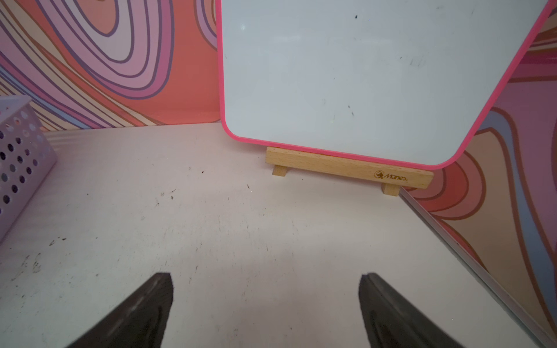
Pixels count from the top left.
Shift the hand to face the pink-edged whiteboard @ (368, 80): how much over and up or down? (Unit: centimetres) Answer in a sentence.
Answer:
The planar move that aligns the end effector with the pink-edged whiteboard @ (368, 80) is 10.0 centimetres right and 7.8 centimetres up.
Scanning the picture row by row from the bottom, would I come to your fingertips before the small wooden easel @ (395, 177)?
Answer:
Yep.
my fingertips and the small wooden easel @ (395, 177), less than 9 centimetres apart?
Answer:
nope
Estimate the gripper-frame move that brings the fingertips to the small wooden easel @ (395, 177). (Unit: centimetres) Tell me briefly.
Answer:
It's 15.1 centimetres right, 2.2 centimetres down and 15.1 centimetres forward.
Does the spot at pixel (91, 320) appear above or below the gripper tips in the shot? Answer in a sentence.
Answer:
In the shot, the spot at pixel (91, 320) is below the gripper tips.
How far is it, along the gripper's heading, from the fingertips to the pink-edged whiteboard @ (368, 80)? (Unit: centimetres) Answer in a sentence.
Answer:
In the gripper's forward direction, the gap from the tips to the pink-edged whiteboard @ (368, 80) measures 16.0 centimetres.
